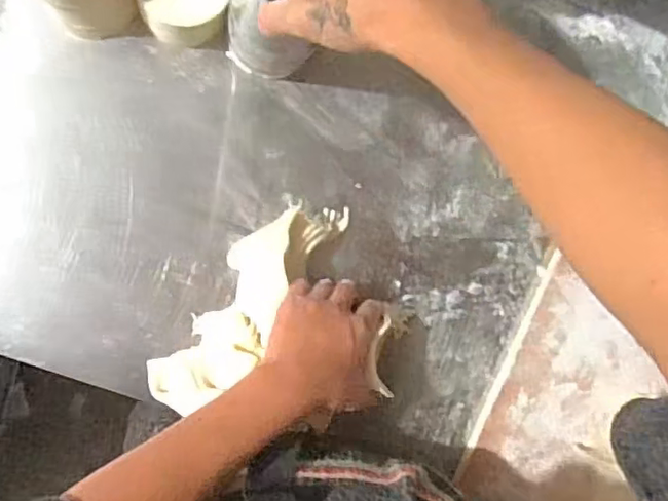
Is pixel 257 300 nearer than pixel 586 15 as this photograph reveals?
Yes

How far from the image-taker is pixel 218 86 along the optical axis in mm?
570

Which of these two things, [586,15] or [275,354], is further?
[586,15]

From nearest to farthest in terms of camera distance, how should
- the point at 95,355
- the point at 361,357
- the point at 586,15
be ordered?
the point at 361,357 → the point at 95,355 → the point at 586,15

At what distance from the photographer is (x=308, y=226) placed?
54.4 centimetres

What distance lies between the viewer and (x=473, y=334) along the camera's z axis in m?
0.61

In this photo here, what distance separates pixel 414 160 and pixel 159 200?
9.57 inches

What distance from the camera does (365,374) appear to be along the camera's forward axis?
508mm

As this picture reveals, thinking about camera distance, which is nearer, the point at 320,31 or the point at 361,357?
the point at 320,31

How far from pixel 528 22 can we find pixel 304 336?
15.16 inches

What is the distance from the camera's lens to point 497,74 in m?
0.30

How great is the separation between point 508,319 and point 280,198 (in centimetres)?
25.1

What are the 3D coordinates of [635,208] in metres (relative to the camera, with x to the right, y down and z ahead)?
(0.124, -0.017, 0.269)

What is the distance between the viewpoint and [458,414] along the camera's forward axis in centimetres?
60.8

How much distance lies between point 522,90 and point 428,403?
1.238ft

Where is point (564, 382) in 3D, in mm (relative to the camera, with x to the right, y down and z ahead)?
(216, 126, 607)

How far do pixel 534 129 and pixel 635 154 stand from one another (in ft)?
0.15

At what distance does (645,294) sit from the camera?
27.2cm

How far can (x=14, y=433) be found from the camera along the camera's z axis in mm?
1153

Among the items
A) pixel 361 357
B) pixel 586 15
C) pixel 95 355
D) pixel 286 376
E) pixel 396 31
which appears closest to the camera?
pixel 396 31

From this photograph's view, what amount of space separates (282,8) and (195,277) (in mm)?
285

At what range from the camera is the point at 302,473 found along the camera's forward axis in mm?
447

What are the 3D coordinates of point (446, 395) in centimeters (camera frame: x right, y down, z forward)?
(10.5, 14.0, 60.4)
